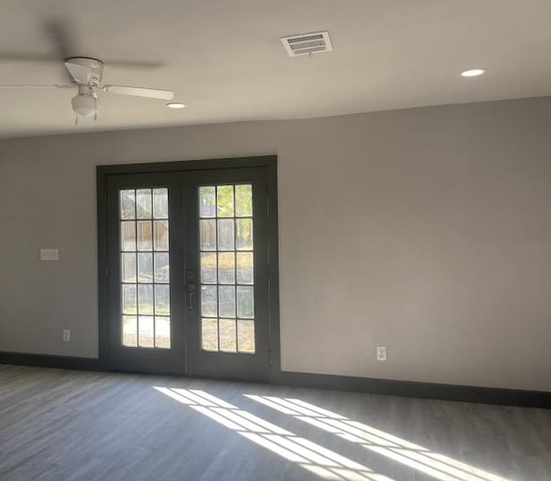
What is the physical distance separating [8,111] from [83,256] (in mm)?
1726

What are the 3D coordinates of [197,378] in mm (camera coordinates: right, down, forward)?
(-820, 1450, 4809)

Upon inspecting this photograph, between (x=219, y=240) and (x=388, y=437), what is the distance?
243 centimetres

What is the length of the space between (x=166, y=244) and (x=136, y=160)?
0.99 m

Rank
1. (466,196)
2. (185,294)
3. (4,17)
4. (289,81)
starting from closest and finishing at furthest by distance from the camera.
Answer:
(4,17) < (289,81) < (466,196) < (185,294)

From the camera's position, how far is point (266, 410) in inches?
155

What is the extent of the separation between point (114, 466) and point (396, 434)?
79.7 inches

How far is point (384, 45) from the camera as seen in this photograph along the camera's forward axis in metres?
2.74

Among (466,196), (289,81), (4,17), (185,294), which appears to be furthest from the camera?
(185,294)

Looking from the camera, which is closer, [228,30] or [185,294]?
[228,30]

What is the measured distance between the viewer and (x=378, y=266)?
171 inches

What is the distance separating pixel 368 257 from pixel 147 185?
246 centimetres

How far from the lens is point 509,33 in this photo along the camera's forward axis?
2615 mm

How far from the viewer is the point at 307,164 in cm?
451

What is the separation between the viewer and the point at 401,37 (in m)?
2.63

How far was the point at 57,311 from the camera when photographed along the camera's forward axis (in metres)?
5.27

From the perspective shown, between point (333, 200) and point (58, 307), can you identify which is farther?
point (58, 307)

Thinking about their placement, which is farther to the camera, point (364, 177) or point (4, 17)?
point (364, 177)

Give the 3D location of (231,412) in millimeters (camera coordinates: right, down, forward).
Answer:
(-375, 1462, 3911)

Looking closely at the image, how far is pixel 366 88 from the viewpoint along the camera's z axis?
3.60m

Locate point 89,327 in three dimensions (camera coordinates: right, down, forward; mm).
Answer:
(-2100, 984, 5169)

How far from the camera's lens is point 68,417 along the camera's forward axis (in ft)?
12.6

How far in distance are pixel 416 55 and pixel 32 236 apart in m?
4.59
